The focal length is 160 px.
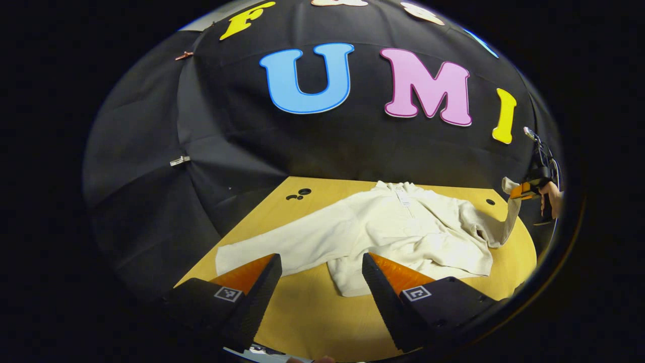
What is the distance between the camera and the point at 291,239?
40.3 cm

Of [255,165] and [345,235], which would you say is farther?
[255,165]

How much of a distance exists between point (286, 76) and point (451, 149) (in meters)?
0.669

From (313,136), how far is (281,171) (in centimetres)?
27.9

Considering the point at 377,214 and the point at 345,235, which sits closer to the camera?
the point at 345,235

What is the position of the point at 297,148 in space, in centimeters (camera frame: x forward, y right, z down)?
(64.4, -10.3, -17.2)

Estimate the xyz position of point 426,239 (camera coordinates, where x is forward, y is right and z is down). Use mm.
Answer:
(296, 240, 141)

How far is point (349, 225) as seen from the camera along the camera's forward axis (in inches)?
17.03

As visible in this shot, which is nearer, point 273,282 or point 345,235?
point 273,282

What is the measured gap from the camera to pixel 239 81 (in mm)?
450

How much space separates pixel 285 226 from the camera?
457mm

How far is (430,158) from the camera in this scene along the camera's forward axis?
0.512 m

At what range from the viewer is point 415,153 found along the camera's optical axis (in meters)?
0.519

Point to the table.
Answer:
[312,317]

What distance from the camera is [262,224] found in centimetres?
47.6

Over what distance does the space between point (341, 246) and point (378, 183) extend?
386mm

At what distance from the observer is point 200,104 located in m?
0.496

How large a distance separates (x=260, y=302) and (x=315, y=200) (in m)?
0.512
